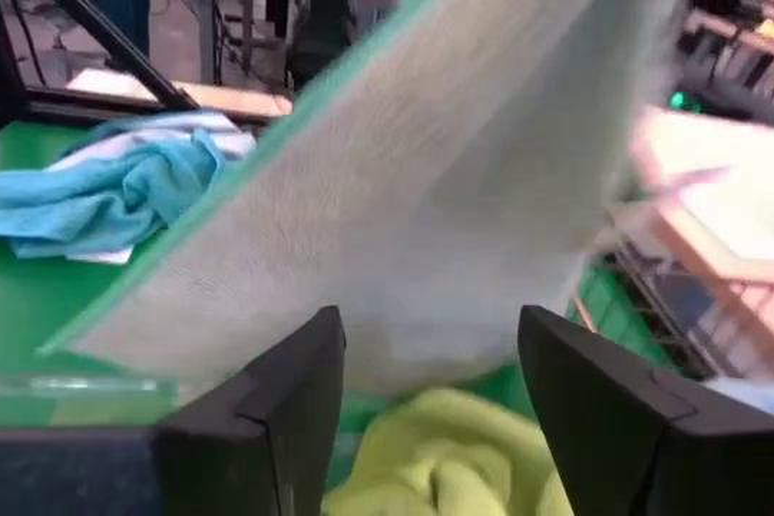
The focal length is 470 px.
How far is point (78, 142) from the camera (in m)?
0.574
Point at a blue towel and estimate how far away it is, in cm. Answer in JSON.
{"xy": [88, 207], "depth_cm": 41.9}
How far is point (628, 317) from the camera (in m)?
0.500
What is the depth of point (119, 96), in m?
0.636
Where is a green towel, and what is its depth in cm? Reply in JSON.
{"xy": [447, 457], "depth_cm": 24.2}
